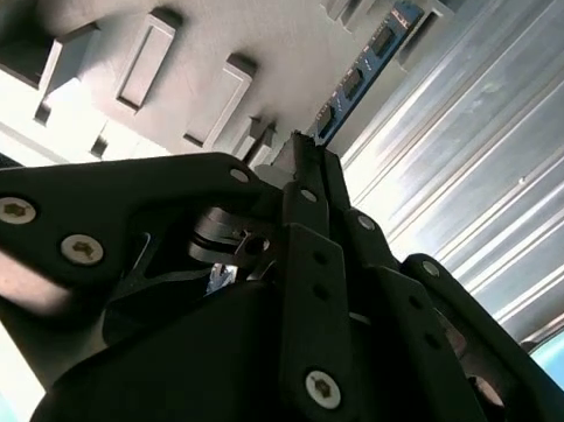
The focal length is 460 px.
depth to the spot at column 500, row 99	26.9 cm.
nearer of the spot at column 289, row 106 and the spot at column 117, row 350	The spot at column 117, row 350.
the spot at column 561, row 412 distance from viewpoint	9.3 cm.
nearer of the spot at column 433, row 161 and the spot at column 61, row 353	The spot at column 61, row 353.
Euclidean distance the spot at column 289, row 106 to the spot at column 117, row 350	22.4 cm.
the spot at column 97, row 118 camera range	28.9 cm.
